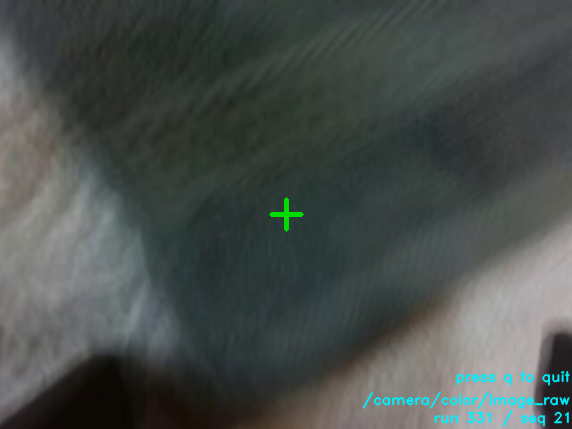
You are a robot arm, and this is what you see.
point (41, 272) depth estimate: 135 mm
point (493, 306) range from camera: 168 mm
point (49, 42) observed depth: 116 mm
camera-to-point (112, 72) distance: 122 mm
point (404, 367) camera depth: 173 mm
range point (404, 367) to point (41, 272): 109 mm
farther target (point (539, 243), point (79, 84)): Point (539, 243)
